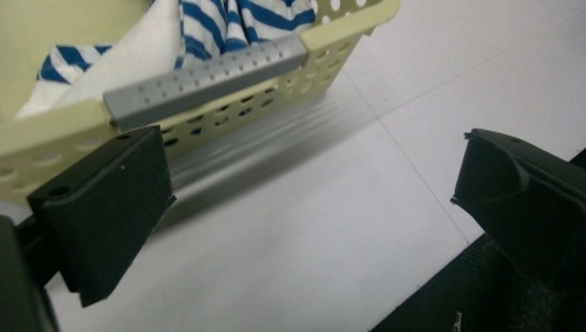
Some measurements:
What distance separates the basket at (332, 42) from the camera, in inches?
About 5.1 inches.
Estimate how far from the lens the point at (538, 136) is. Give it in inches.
I'd say 9.9 inches.
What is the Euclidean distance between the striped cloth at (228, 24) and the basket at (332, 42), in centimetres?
It comes to 6.2 centimetres.
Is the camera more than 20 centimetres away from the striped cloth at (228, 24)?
no
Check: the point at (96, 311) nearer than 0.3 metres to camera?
yes
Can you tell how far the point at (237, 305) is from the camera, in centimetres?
15.7 centimetres from the camera.
